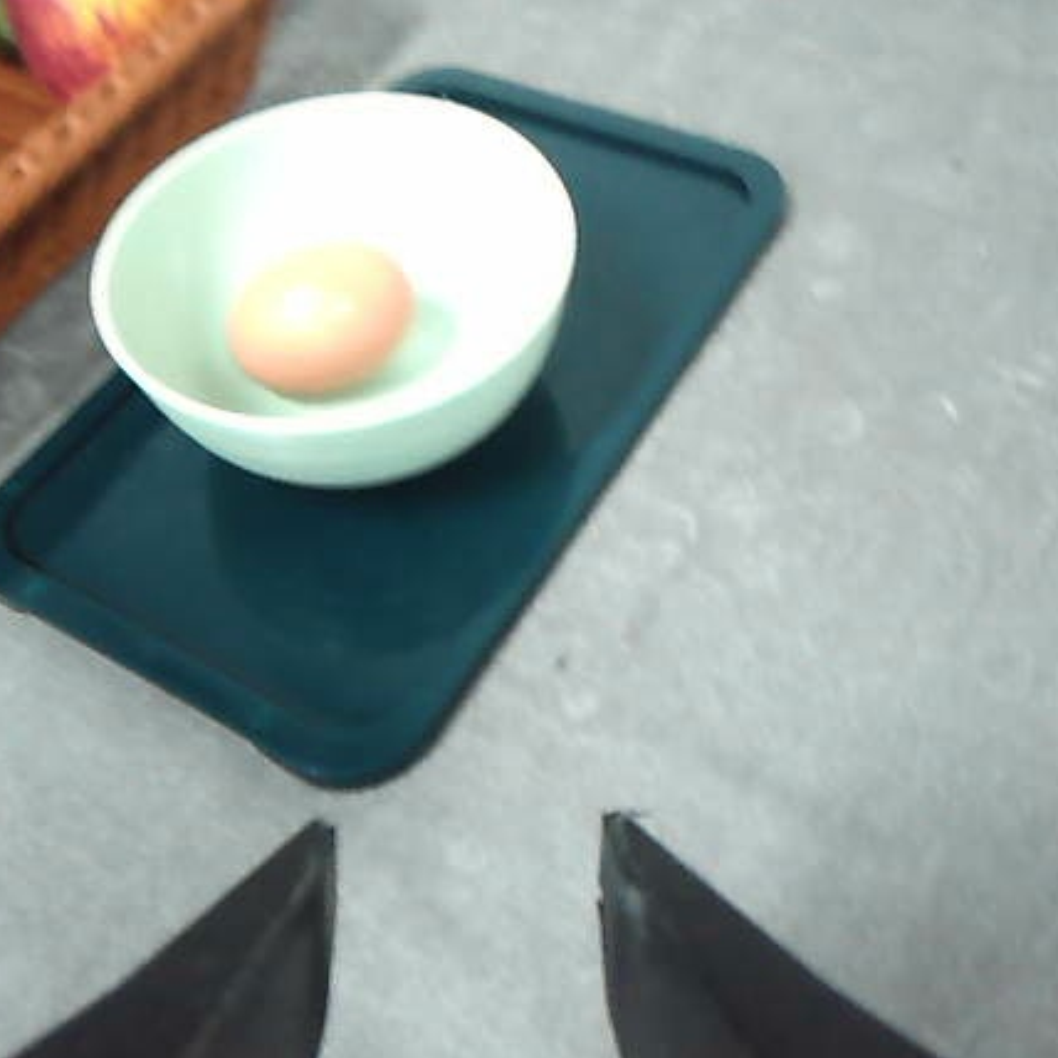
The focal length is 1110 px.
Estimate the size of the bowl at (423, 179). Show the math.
Real size ≈ 13.0 cm
Opposite edges: (92, 289), (567, 289)
Apparent size = 567 − 92 = 475 px
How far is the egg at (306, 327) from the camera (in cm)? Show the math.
Real size ≈ 5.5 cm
Opposite edges: (241, 364), (401, 275)
Apparent size = √((401 − 241)² + (364 − 275)²) = 183 px
Distance = focal length × real size ÷ apparent size = 1110 × 5.5 ÷ 183 = 33.4 cm
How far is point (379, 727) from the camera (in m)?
0.293
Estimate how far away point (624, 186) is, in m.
0.403
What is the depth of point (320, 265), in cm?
33.5
